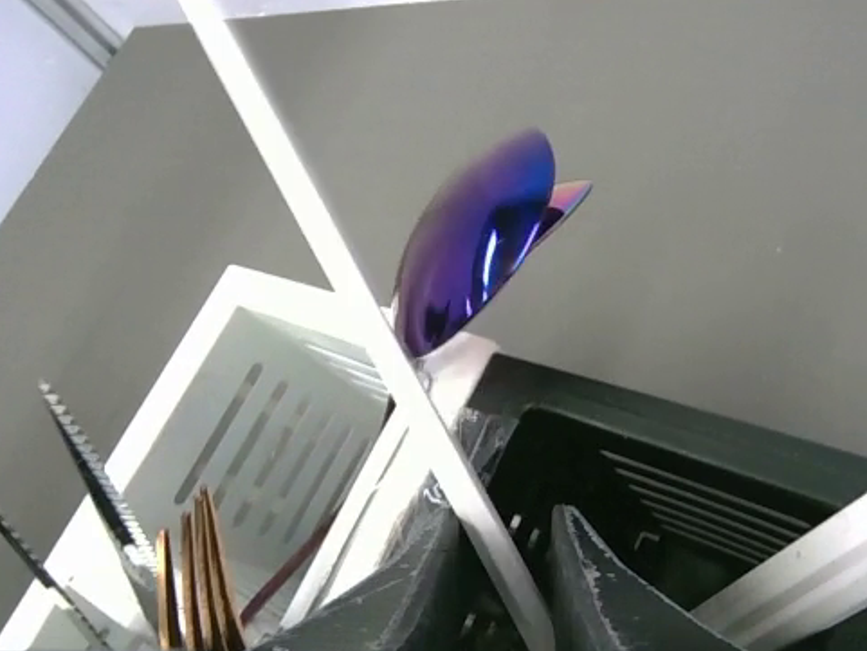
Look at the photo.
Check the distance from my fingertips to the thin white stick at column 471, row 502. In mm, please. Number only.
17
